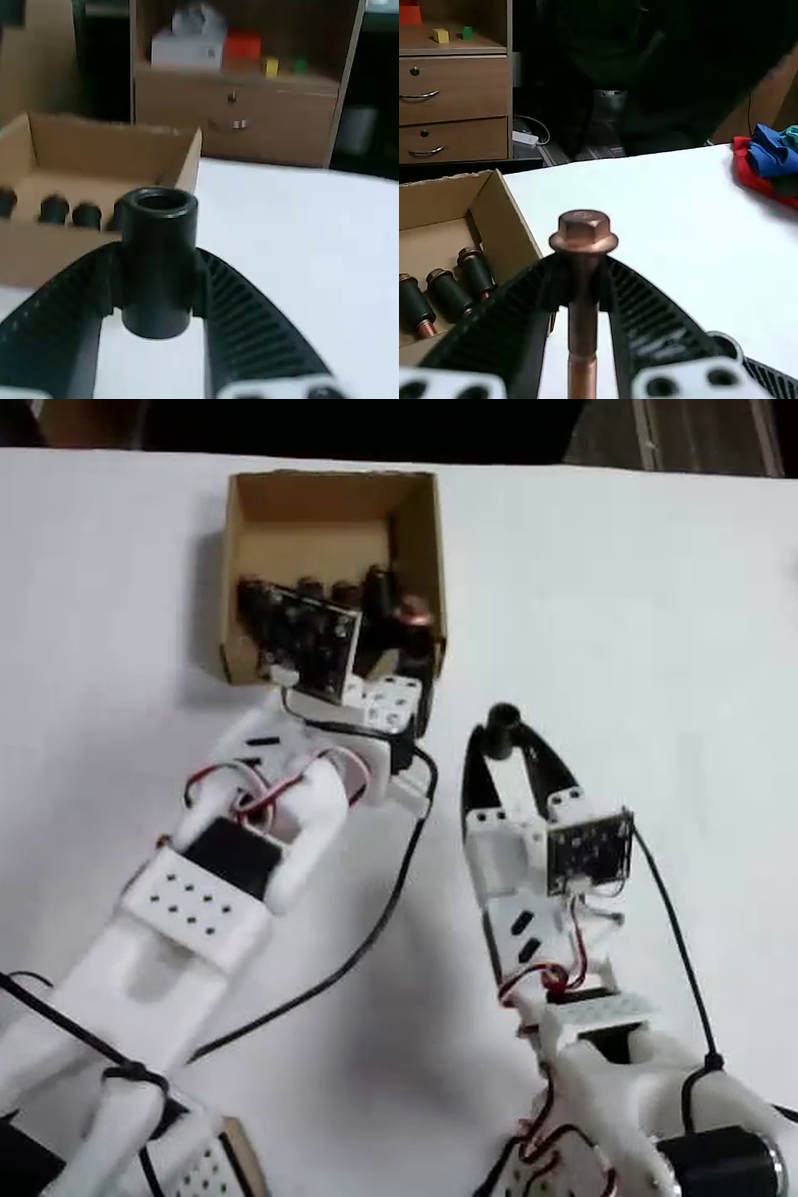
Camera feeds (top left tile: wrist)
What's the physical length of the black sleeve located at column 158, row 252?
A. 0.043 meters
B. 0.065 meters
A
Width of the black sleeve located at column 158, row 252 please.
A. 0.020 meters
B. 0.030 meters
A
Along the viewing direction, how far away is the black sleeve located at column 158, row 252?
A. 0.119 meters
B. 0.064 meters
A
